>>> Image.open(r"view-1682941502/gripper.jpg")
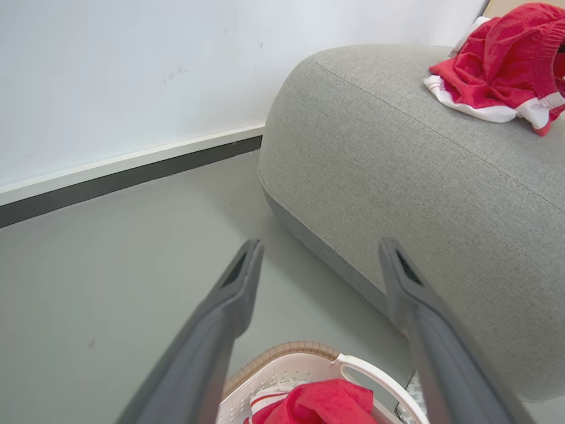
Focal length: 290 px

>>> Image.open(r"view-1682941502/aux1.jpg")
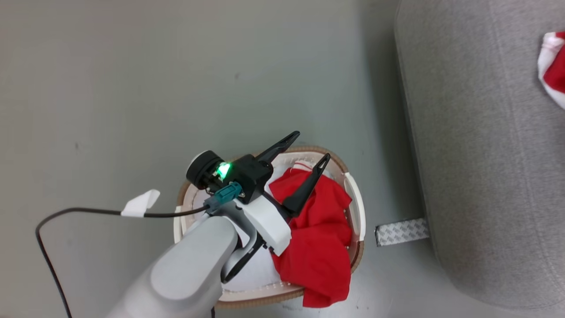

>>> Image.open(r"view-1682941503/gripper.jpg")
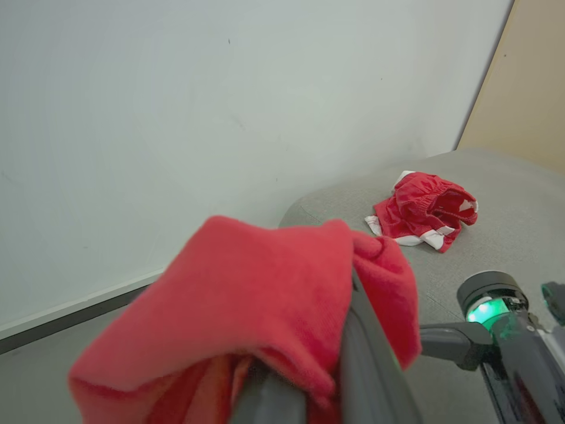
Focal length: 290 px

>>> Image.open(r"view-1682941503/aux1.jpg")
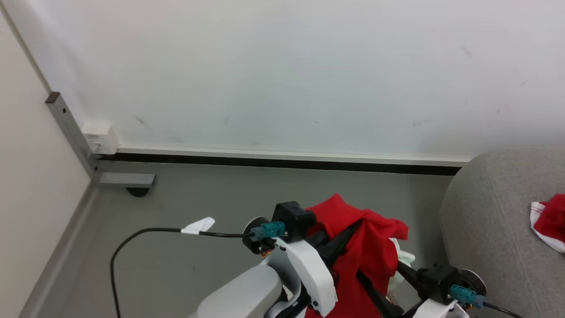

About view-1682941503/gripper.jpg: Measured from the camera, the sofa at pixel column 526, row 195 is 62.7 cm away.
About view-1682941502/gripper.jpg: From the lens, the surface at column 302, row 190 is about 42.9 cm away.
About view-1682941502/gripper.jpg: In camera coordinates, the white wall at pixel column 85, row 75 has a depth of 43.1 cm.
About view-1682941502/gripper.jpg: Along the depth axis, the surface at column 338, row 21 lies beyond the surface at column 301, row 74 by 29.4 cm.
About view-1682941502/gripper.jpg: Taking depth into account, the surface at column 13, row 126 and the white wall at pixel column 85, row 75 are 11.4 cm apart.
